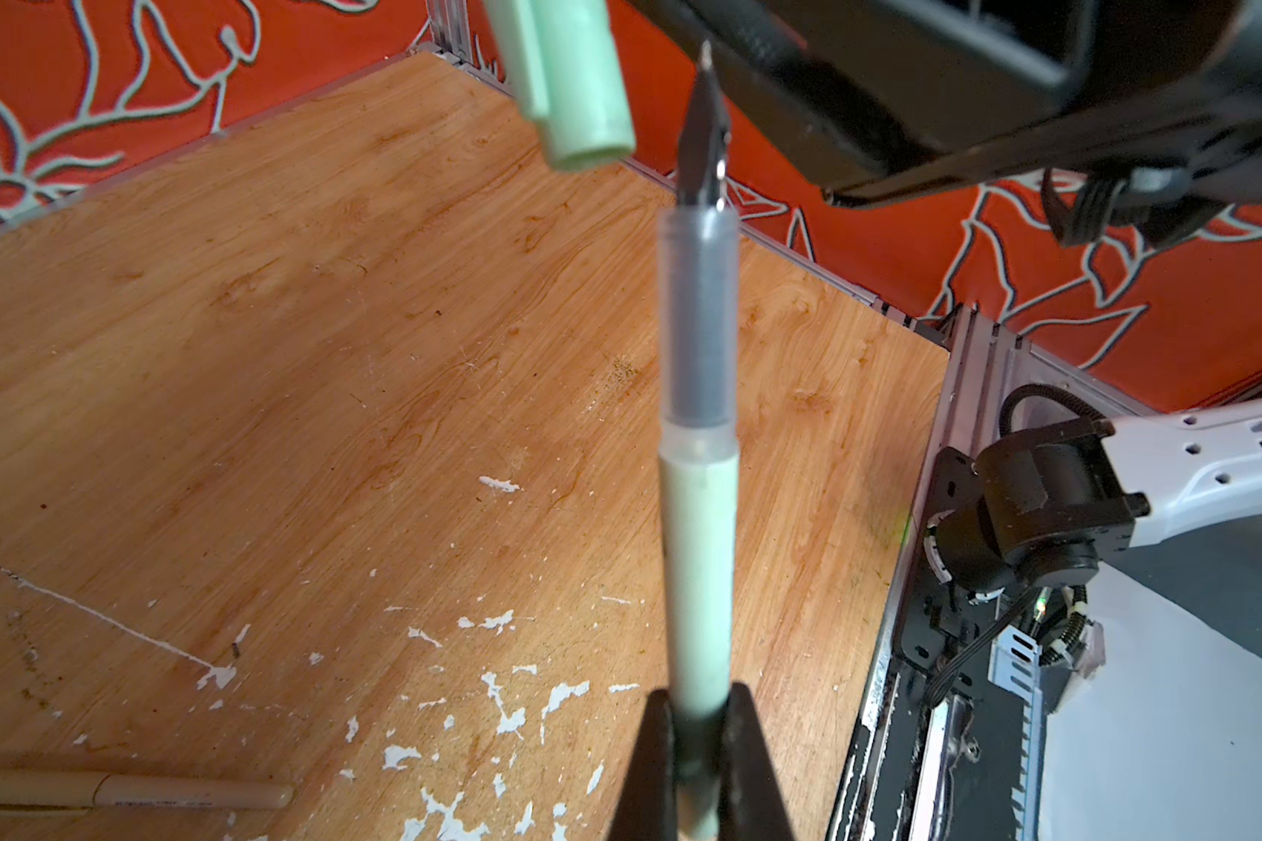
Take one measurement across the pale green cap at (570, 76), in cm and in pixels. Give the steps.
Actual size ≈ 1.5 cm
Edge pixels: (512, 90), (619, 66)
Size in pixels = √((619 − 512)² + (90 − 66)²) = 110 px
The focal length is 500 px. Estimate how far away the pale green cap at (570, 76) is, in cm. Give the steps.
Depth = focal length × actual size / size in pixels = 500 × 1.5 / 110 = 6.8 cm
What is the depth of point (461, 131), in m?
0.549
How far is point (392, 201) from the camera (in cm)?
47.6
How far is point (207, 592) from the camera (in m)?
0.294
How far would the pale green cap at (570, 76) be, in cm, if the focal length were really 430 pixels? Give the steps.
Depth = focal length × actual size / size in pixels = 430 × 1.5 / 110 = 5.9 cm
